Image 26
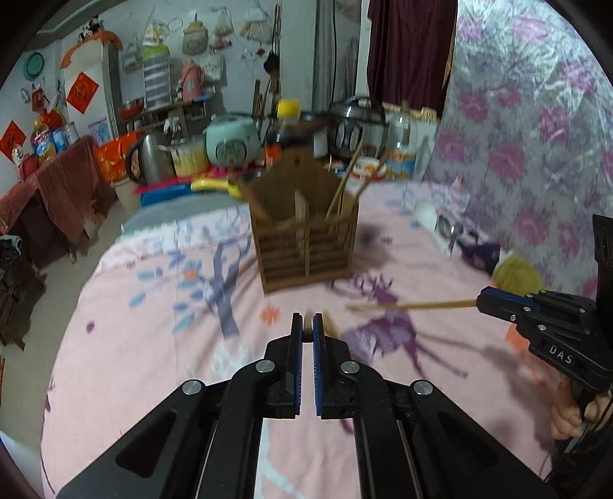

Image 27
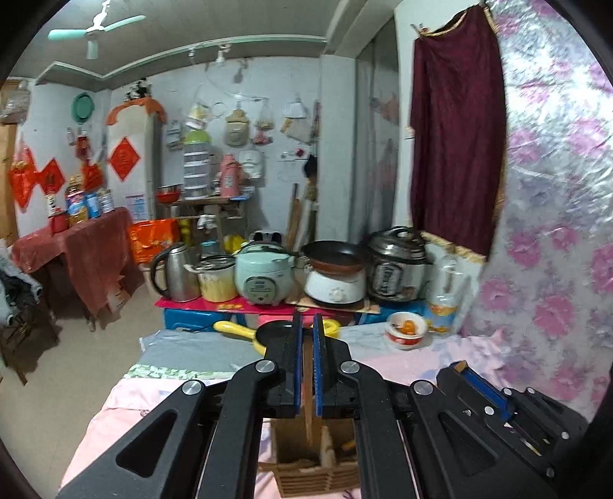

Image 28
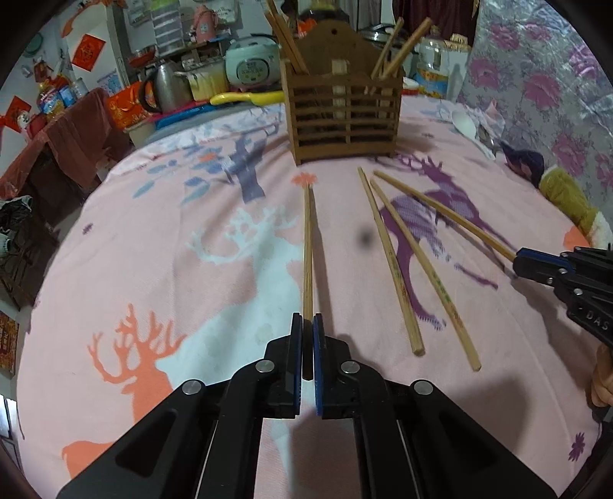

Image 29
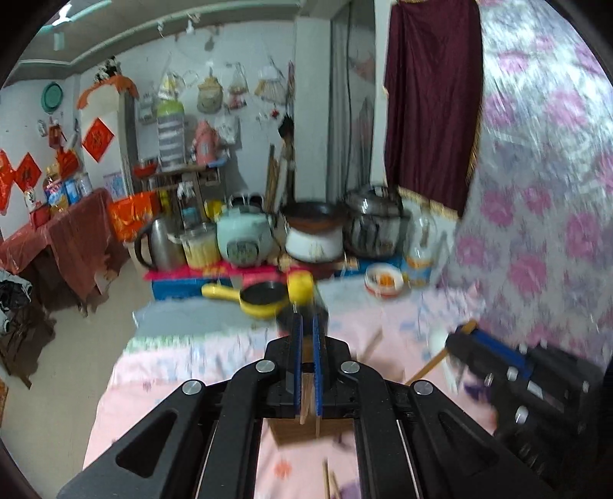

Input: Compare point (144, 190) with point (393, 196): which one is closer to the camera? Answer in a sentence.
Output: Between point (393, 196) and point (144, 190), the nearer to the camera turns out to be point (393, 196).
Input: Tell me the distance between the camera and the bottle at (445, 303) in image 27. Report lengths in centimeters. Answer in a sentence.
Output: Measured from the camera, the bottle at (445, 303) in image 27 is 61.8 cm away.
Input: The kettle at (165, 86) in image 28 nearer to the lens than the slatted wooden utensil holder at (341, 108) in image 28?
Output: Nope
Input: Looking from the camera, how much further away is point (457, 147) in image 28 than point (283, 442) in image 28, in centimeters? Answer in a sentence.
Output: Behind point (283, 442) in image 28, at a greater camera distance, sits point (457, 147) in image 28, by 22.2 cm.
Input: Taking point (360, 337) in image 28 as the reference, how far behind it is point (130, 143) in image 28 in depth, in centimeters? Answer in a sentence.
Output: The depth of point (130, 143) in image 28 exceeds that of point (360, 337) in image 28 by 132.1 cm.
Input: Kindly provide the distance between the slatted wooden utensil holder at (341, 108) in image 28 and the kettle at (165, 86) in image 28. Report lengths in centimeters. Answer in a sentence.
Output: Taking depth into account, the slatted wooden utensil holder at (341, 108) in image 28 and the kettle at (165, 86) in image 28 are 84.3 cm apart.
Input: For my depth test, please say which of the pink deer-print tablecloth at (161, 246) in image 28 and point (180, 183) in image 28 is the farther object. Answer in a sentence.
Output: Of the pink deer-print tablecloth at (161, 246) in image 28 and point (180, 183) in image 28, the camera is farther from point (180, 183) in image 28.
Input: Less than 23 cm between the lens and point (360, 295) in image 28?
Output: Yep
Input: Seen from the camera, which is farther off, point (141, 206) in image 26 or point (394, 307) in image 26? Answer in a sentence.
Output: Measured from the camera, the farther of point (141, 206) in image 26 and point (394, 307) in image 26 is point (141, 206) in image 26.
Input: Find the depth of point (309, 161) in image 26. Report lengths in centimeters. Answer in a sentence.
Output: Measured from the camera, point (309, 161) in image 26 is 31.6 cm away.
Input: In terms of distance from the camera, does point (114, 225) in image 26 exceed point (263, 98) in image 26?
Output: Nope
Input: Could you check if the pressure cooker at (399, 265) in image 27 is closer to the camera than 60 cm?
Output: Nope
